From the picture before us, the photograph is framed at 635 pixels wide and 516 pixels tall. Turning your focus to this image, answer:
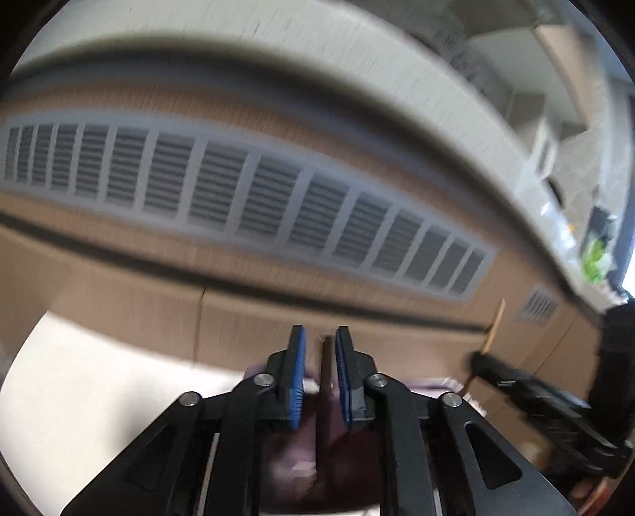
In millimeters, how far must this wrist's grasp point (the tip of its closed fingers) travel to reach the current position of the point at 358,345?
138

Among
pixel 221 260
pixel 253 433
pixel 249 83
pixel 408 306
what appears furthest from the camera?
pixel 408 306

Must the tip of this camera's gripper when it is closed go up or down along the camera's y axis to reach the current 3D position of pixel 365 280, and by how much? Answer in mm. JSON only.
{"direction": "up", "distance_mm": 24}

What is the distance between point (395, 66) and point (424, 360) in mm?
335

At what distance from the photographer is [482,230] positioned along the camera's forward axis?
21.5cm

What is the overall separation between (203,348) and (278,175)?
174mm

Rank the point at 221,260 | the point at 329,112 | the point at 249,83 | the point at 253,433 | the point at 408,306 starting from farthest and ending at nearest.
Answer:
1. the point at 408,306
2. the point at 221,260
3. the point at 329,112
4. the point at 249,83
5. the point at 253,433

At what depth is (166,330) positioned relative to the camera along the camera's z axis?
193 mm

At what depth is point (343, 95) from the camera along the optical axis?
0.133 metres

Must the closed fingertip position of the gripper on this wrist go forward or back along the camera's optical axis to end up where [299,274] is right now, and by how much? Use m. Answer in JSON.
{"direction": "forward", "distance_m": 0.062}

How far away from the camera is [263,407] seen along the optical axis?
0.067 metres

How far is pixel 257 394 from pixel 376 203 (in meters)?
0.154

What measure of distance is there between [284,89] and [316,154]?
0.051 meters

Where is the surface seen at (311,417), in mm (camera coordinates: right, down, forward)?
(-3, 74, 106)

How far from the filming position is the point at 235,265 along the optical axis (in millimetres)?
177

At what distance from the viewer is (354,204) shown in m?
0.174

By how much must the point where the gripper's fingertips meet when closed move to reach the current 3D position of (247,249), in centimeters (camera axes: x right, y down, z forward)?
(-5.1, -4.9, 4.2)

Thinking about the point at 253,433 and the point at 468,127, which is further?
the point at 468,127

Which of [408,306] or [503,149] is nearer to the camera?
[503,149]

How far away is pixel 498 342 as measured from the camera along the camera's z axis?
359mm

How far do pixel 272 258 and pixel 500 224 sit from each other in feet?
0.812

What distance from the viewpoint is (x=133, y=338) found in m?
0.187

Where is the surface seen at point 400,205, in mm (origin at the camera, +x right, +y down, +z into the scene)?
(66, -50, 182)

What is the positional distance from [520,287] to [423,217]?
0.268 m

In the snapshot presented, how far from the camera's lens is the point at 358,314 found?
235 mm

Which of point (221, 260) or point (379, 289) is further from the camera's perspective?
point (379, 289)

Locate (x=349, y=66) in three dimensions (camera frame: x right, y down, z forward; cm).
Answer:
(1.8, -11.7, 10.5)
